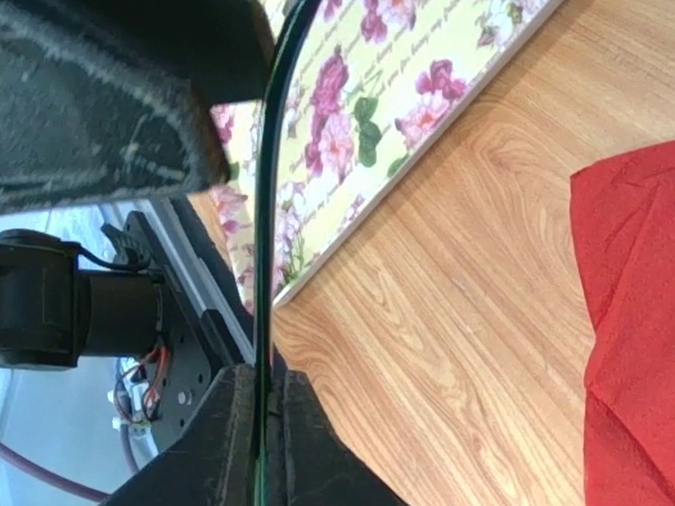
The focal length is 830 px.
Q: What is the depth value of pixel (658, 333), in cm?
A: Pixel (658, 333) sits about 28.5 centimetres away.
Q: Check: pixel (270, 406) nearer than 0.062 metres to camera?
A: nope
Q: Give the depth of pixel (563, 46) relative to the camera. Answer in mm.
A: Close to 334 millimetres.
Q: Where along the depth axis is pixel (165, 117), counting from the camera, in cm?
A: About 8.7 centimetres.
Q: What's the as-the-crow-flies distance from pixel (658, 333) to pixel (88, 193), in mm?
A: Just about 235 millimetres.
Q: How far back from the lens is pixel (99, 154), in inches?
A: 3.6 inches.
